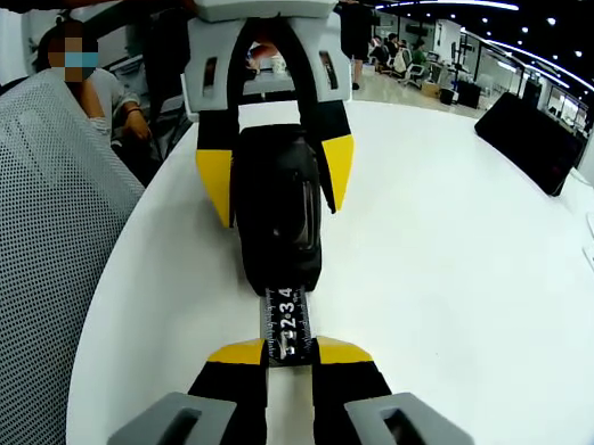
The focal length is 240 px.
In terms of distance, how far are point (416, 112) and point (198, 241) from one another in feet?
1.613

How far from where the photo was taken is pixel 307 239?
12.0 centimetres

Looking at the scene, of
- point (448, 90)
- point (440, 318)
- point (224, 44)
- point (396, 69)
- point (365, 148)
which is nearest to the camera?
point (224, 44)

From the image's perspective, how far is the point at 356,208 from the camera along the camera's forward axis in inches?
8.16

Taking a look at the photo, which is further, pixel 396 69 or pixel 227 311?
pixel 396 69

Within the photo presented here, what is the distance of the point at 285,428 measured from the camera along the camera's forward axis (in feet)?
0.290

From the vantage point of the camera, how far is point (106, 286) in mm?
143

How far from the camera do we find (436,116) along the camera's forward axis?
42.8 centimetres

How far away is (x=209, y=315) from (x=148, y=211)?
0.449 feet

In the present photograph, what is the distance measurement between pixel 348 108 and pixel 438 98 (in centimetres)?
445.2

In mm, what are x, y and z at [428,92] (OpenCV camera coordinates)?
(2452, -2392, 3534)

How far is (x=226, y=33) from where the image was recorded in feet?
0.319

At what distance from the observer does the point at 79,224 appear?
6.21 inches

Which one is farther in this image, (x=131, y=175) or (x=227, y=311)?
(x=131, y=175)

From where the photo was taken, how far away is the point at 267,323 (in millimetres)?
121

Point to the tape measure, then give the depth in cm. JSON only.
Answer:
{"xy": [277, 205], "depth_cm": 11.3}

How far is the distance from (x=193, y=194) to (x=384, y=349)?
0.698 ft

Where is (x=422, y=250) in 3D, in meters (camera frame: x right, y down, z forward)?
(0.099, 0.022, 0.172)

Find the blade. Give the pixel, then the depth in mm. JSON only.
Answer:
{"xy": [289, 316], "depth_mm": 124}
